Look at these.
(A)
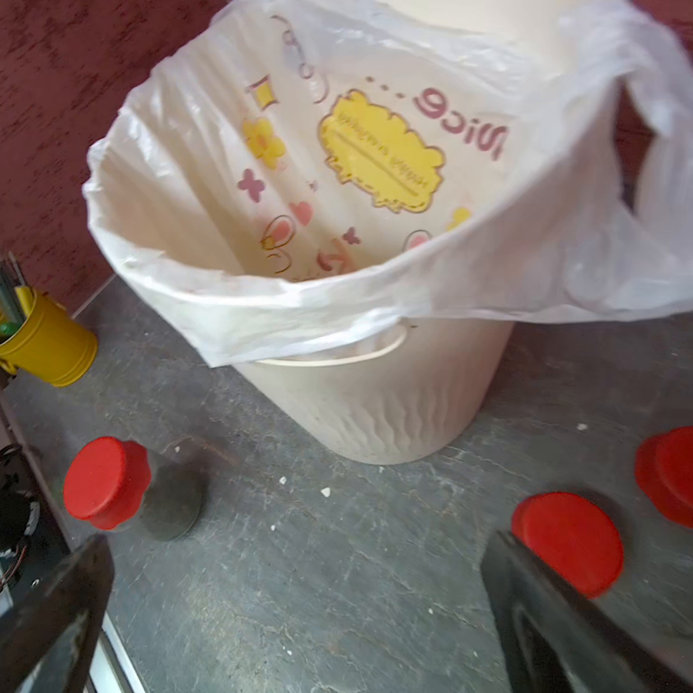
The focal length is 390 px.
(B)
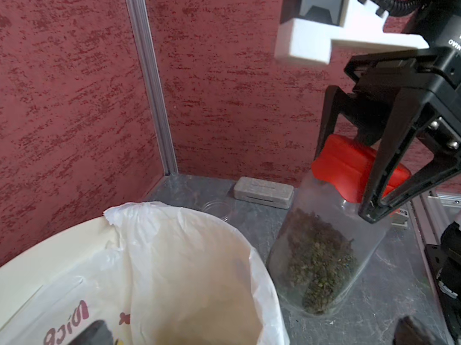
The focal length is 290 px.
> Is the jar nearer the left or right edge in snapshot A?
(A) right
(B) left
(B)
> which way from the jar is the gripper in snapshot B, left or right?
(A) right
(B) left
(B)
